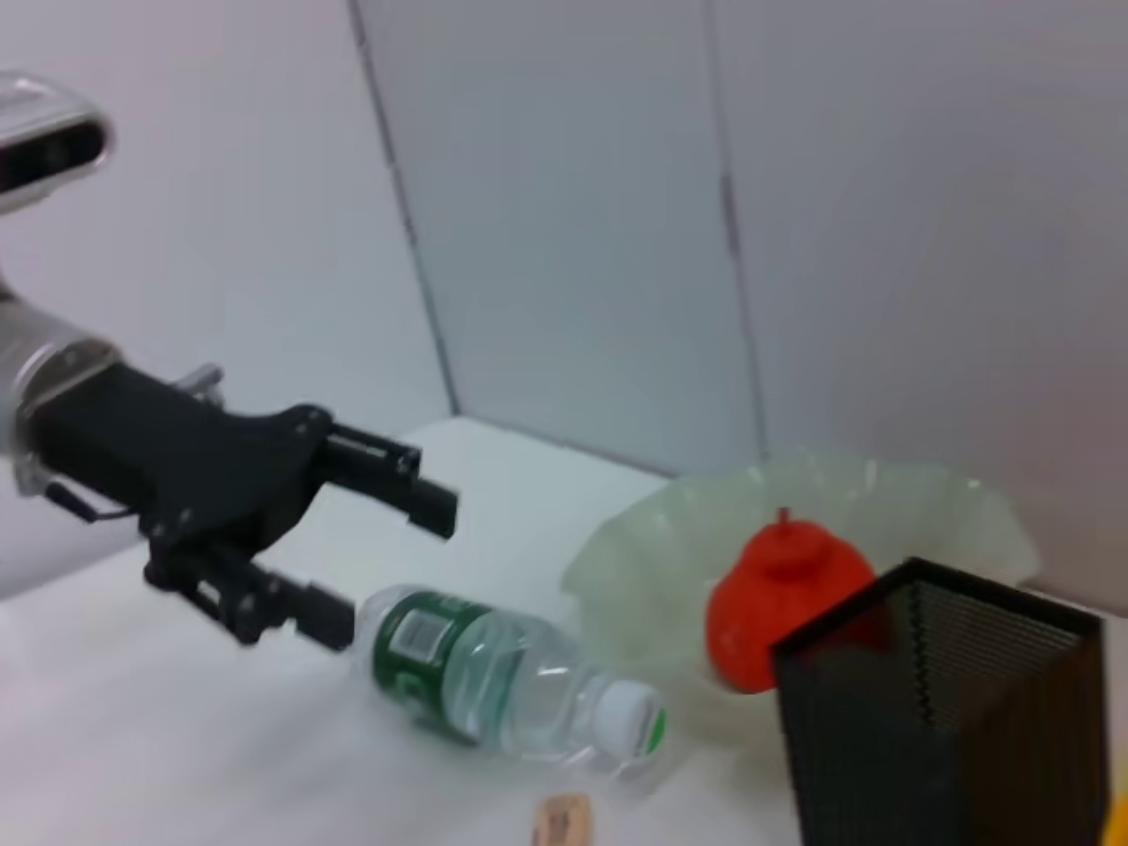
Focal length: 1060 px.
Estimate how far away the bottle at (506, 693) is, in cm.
48.5
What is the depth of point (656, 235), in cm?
68.2
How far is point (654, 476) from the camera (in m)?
0.779
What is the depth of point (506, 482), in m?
0.830
